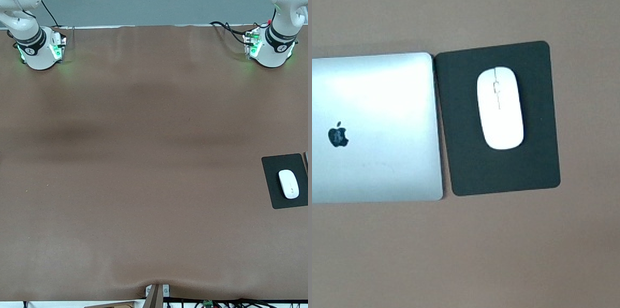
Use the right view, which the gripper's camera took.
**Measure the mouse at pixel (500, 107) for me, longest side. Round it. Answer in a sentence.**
Judging from the image, the mouse at pixel (500, 107) is about 11 cm long.

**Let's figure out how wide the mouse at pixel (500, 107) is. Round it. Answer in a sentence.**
A gripper closing on the mouse at pixel (500, 107) needs an opening of about 6 cm.

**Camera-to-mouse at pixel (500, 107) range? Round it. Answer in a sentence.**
The range from the camera to the mouse at pixel (500, 107) is 59 cm.

